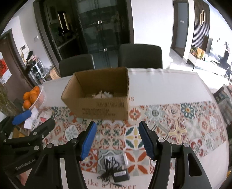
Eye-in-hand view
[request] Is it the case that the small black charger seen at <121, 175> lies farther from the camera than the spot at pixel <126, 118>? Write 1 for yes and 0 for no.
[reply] 0
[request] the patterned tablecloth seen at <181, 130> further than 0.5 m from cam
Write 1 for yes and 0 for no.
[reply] 0
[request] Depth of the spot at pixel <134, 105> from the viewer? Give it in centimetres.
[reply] Approx. 39.7 cm.
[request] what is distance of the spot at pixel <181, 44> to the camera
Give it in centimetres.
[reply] Approx. 216.7 cm.
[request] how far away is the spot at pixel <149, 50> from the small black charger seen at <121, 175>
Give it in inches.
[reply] Approx. 31.5 in.
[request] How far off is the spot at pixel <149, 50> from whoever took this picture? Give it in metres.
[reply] Approx. 0.620 m.
